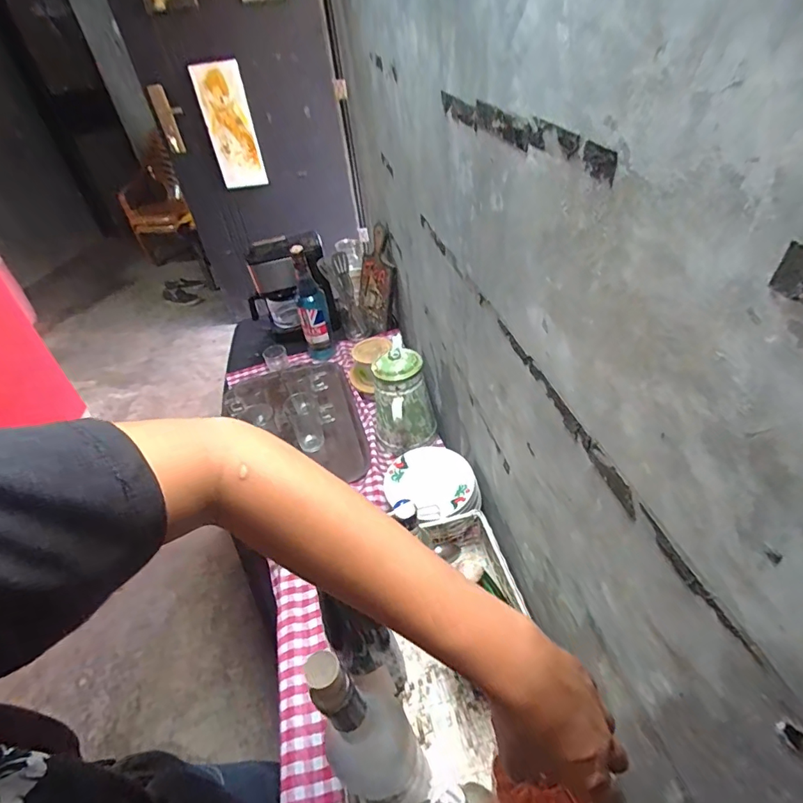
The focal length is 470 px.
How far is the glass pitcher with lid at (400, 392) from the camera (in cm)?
93.5
